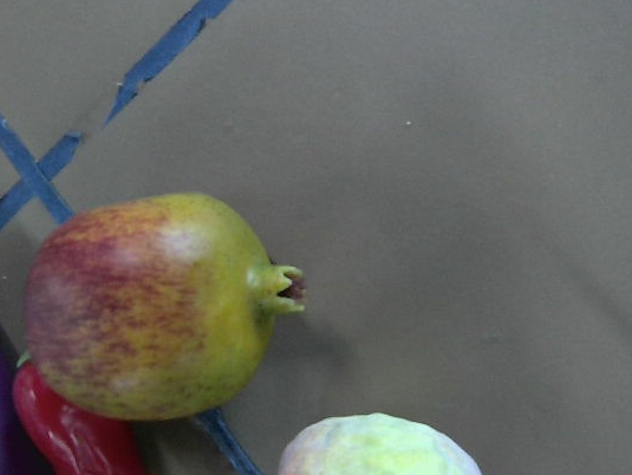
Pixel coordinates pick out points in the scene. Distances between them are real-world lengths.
> Please estimate how far pixel x=219, y=143 lies from pixel x=624, y=1. Don't use digits.
Fifteen centimetres.
> Report the depth value at pixel x=388, y=90. Don't use digits.
Twenty centimetres.
> Find the depth of pixel x=492, y=466. Don't use digits.
Twenty centimetres.
> Checking: how far is pixel x=148, y=326 from my camera right now? Don't use digits.
Fifteen centimetres.
